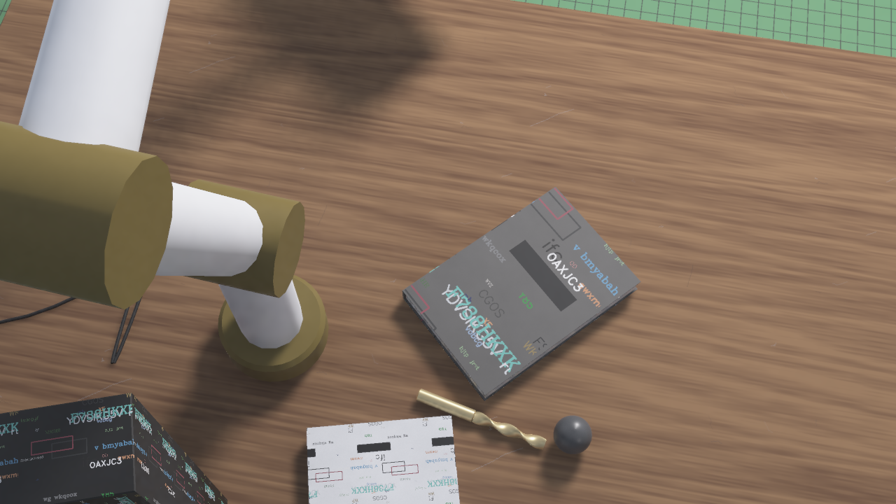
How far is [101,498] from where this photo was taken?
0.572 m

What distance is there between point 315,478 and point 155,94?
429 mm

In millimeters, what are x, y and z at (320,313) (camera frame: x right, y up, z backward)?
(-111, -53, -903)

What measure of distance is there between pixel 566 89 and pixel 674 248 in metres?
0.199

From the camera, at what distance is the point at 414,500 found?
2.801 feet

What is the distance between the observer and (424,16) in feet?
3.547

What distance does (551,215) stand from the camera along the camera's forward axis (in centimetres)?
96.4

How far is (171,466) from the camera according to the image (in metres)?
0.674

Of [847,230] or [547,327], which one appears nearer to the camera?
[547,327]

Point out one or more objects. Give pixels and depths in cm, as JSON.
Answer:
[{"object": "ball", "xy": [572, 435], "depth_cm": 86.2}]

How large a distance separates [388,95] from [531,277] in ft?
0.810

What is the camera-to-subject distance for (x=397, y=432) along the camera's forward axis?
877 mm

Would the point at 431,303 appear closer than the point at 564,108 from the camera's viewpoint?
Yes

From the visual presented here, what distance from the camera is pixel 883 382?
917 mm

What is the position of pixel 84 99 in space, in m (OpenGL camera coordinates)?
(-0.167, 0.070, -0.475)

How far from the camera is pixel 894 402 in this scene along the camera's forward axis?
2.984 feet

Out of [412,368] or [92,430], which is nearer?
[92,430]

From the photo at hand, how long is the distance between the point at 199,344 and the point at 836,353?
1.868ft
